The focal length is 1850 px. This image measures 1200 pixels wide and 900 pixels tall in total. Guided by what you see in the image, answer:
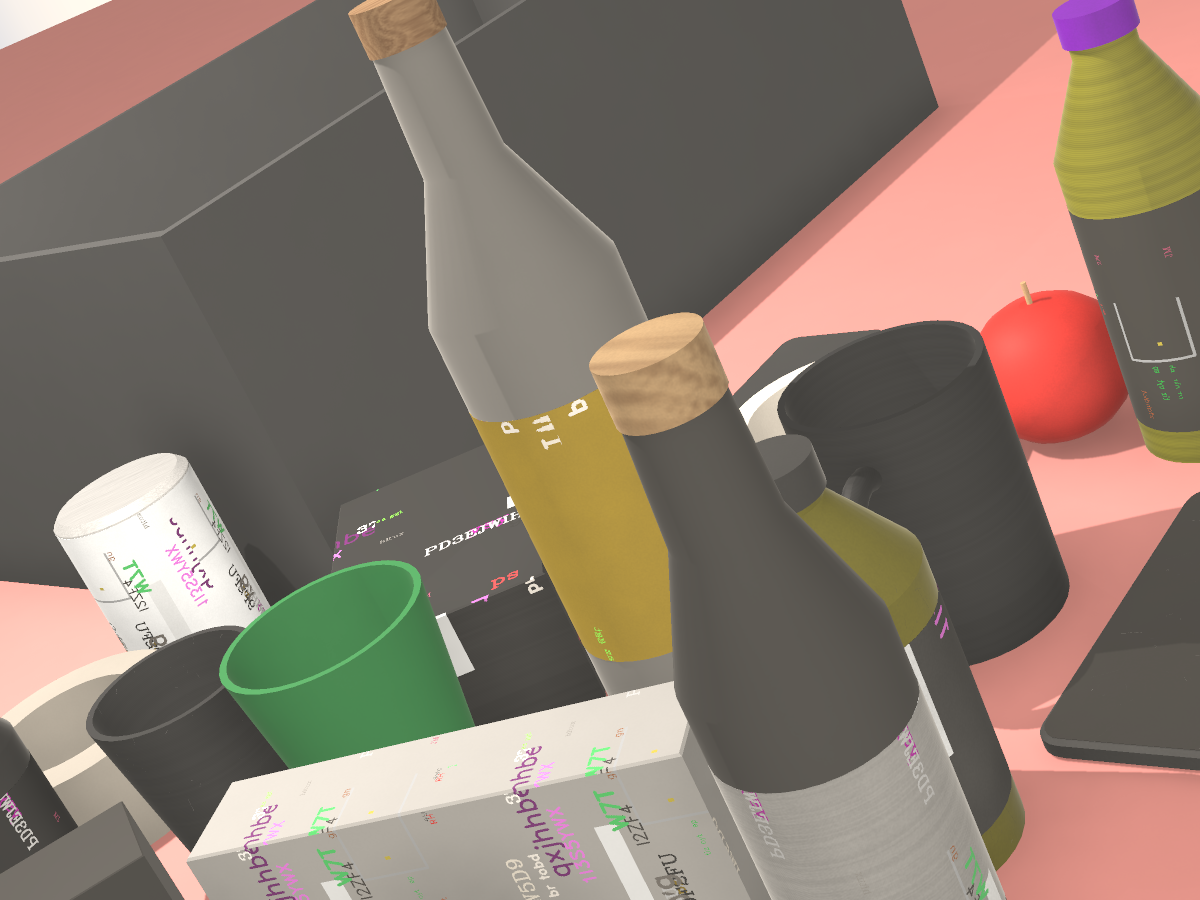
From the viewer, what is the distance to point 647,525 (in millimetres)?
686

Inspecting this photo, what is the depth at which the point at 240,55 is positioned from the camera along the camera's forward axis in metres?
1.35

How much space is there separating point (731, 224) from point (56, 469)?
1.411 feet

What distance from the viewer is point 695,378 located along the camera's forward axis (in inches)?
17.28

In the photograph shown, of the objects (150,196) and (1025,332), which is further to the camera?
(150,196)

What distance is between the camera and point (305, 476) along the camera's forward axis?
0.92 meters

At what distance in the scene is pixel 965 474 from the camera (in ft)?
2.17

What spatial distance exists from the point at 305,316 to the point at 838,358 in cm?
31.1

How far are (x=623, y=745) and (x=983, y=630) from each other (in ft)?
0.62

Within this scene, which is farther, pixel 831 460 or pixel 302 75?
pixel 302 75

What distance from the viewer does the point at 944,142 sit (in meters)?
1.23

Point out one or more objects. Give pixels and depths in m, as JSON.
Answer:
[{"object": "bottle", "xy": [530, 344], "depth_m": 0.654}, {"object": "can", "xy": [157, 554], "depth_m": 0.902}]

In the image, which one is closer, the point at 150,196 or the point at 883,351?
the point at 883,351

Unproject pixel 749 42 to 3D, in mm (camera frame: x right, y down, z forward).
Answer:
(93, -255, 1155)

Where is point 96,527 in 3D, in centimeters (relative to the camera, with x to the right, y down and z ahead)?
(-24.4, 3.7, 89.4)

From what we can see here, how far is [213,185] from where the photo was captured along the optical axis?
52.65 inches

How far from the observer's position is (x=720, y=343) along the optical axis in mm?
1075

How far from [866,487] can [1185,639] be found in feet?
0.40
